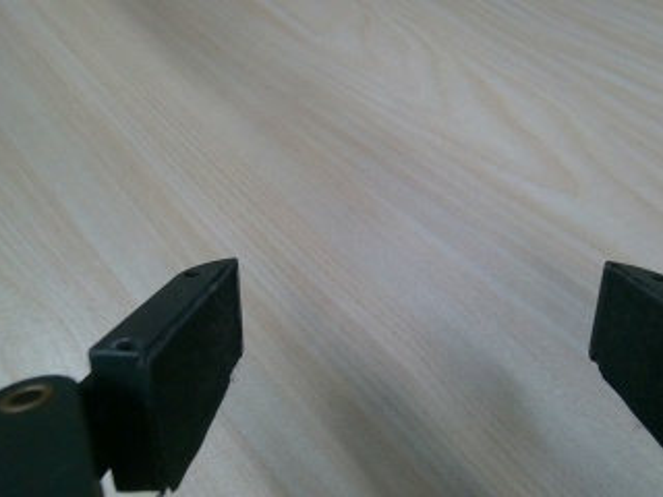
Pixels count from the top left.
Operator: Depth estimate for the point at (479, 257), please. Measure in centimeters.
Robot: The point at (479, 257) sits 14.2 cm from the camera.
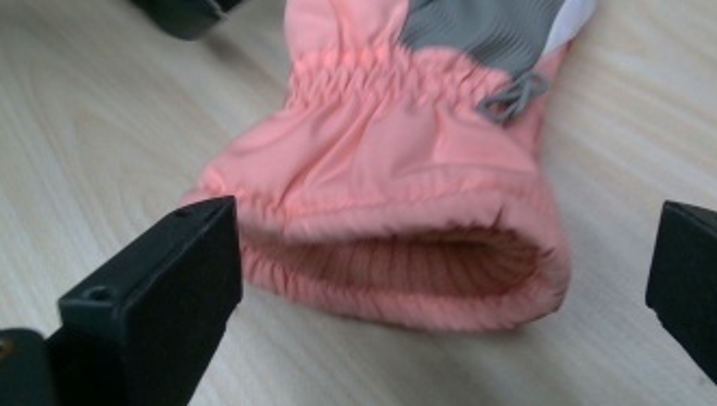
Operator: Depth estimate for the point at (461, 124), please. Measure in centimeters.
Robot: The point at (461, 124) sits 10.5 cm from the camera.
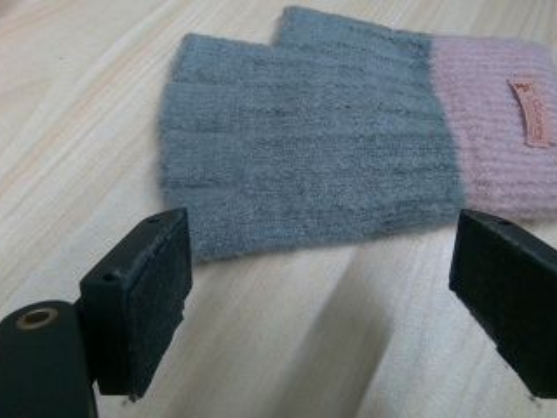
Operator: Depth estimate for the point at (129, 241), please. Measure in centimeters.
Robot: The point at (129, 241) sits 7.7 cm from the camera.
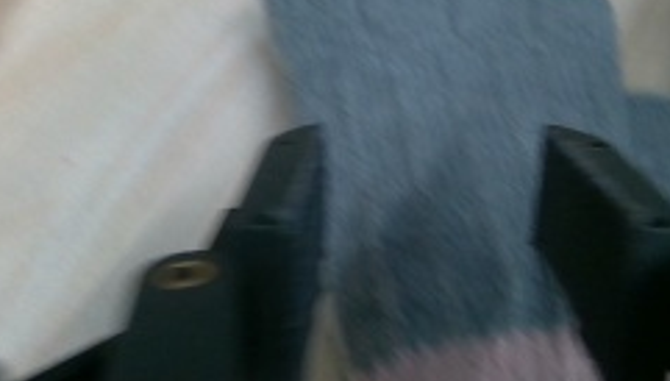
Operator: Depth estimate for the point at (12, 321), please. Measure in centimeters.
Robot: The point at (12, 321) sits 13.9 cm from the camera.
